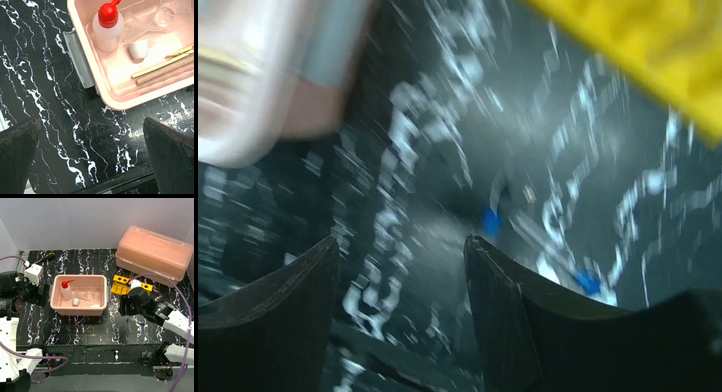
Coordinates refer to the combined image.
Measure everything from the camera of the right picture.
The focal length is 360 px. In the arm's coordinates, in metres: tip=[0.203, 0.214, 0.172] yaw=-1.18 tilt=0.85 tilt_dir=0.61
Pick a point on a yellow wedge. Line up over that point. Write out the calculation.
Yellow wedge: at (670, 53)
Where the gripper would land: (439, 208)
Error right in the picture: about 0.160 m
Error up in the picture: about 0.109 m
Picture right, in the arm's axes = (cos(yaw), sin(yaw)) = (cos(-1.18), sin(-1.18)) = (0.381, -0.925)
Picture up, in the arm's axes = (-sin(yaw), cos(yaw)) = (0.925, 0.381)
Move = error right * picture right + error up * picture up = 0.160 * (0.381, -0.925) + 0.109 * (0.925, 0.381) = (0.162, -0.106) m
New position = tip + move = (0.203, 0.214) + (0.162, -0.106) = (0.365, 0.108) m
Distance to move = sqrt(0.162^2 + (-0.106)^2) = 0.194 m
Already lined up (within 0.02 m)? 0.194 >= 0.02, so no
